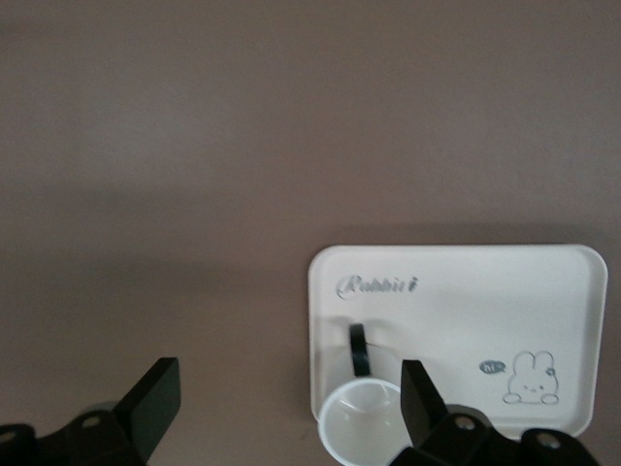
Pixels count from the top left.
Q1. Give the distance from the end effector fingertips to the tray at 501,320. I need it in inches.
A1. 12.7 in.

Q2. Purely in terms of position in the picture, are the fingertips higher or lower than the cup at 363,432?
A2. Higher.

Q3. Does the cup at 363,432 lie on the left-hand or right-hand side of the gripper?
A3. Right.

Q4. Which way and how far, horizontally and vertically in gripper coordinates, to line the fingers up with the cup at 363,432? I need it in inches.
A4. 2.4 in right, 6.2 in down.

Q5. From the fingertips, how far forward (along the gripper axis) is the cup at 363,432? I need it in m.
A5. 0.209 m.

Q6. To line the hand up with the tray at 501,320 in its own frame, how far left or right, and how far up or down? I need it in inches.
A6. 8.4 in right, 2.0 in down.

